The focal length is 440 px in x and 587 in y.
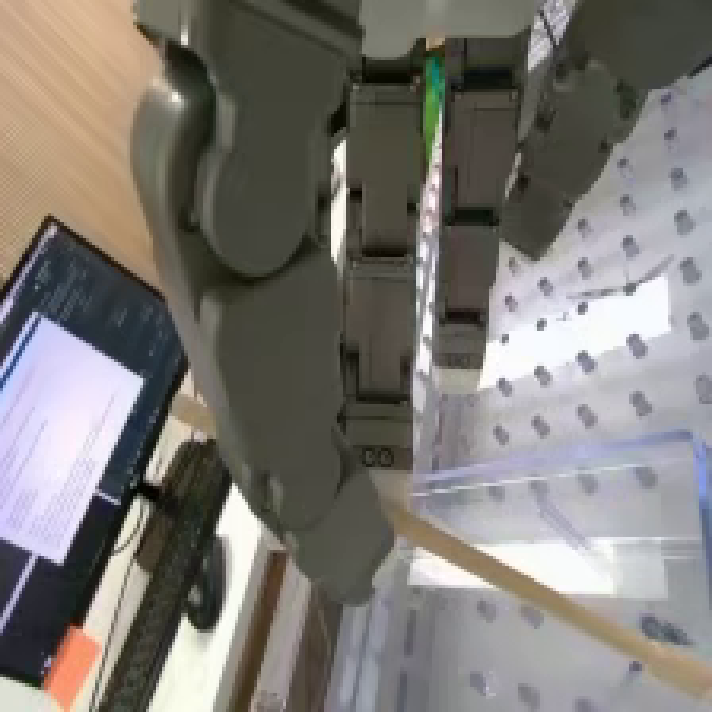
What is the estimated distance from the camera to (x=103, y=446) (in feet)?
2.63

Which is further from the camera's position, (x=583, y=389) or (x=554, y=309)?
(x=554, y=309)

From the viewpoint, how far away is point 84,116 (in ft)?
7.90

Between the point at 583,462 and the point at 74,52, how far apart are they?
3.19 m

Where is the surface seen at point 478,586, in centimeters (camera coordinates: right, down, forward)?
(6.0, 9.0, 22.2)

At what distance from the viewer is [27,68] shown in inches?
88.87

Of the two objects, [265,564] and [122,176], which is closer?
[265,564]

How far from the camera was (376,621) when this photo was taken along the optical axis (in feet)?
0.84

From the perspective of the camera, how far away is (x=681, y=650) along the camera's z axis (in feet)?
0.50

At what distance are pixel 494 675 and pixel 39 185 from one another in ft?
8.78

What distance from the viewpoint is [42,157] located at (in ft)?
7.22

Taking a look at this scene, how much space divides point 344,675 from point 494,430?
13.5 cm

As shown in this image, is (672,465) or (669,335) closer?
(672,465)

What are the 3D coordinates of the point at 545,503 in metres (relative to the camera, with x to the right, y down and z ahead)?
(0.075, 0.046, 0.176)

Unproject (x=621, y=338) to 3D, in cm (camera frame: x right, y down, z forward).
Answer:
(13.2, -0.6, 21.9)

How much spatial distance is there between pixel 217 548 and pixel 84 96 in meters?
2.63

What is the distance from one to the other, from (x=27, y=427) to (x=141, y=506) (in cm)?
32.5

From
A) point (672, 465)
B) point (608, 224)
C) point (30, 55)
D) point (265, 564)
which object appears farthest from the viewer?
point (30, 55)

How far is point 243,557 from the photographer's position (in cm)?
56.8

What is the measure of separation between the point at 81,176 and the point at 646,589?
9.138ft

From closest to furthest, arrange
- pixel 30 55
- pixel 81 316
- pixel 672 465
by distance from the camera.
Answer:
pixel 672 465 < pixel 81 316 < pixel 30 55

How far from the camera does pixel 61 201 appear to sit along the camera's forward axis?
2213 mm

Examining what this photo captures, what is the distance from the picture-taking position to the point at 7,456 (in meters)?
0.73
